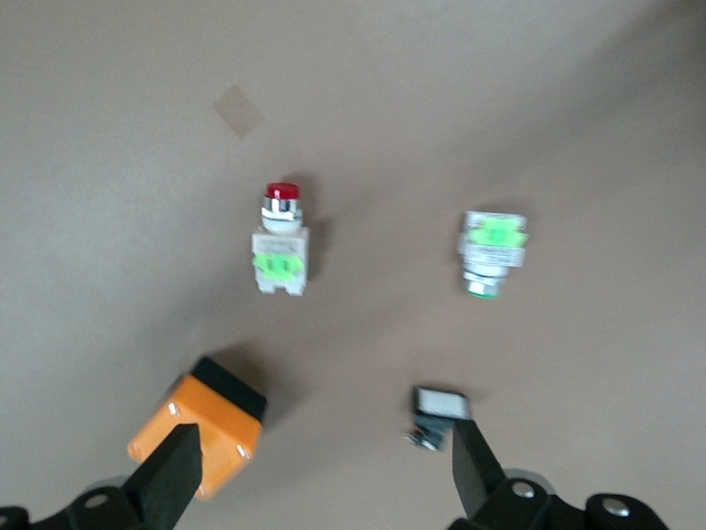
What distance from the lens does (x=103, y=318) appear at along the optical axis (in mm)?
366

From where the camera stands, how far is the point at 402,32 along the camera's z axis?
0.914ft

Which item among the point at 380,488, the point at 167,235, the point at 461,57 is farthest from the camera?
the point at 380,488

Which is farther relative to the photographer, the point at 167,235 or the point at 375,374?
the point at 375,374

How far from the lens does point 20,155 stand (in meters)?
0.313

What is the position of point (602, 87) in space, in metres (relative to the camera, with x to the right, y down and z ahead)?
(0.168, -0.124, 0.289)

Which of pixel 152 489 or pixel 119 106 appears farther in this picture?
pixel 119 106

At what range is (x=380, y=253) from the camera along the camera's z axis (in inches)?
13.35

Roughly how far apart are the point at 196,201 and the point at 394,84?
169mm

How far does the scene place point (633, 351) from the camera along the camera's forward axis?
370 mm

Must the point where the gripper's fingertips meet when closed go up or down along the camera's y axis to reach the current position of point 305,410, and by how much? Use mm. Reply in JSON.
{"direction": "down", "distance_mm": 69}

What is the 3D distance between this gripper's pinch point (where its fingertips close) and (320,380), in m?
0.227

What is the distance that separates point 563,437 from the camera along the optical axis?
408 millimetres

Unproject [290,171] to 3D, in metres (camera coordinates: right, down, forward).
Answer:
(-0.048, -0.072, 0.315)

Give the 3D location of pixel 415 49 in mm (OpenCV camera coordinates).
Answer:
(39, -147, 283)

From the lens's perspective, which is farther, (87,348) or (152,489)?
(87,348)

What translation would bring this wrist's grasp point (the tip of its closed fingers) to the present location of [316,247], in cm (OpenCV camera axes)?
(-2.1, -7.9, 17.4)

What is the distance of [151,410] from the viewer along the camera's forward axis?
1.326ft

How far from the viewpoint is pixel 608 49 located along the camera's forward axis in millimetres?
281

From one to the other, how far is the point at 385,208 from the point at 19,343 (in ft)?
1.134

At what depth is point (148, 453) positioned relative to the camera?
0.339 metres

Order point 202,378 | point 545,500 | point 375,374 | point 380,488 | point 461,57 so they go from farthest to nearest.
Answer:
point 380,488 → point 375,374 → point 202,378 → point 461,57 → point 545,500

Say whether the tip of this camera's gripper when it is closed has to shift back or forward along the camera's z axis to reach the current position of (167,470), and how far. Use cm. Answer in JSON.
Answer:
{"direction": "back", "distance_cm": 4.1}

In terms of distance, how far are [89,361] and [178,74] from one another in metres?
0.264

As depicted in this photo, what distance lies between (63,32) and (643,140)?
40.5cm

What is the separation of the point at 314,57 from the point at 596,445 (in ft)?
1.399

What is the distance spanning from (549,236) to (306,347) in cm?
22.0
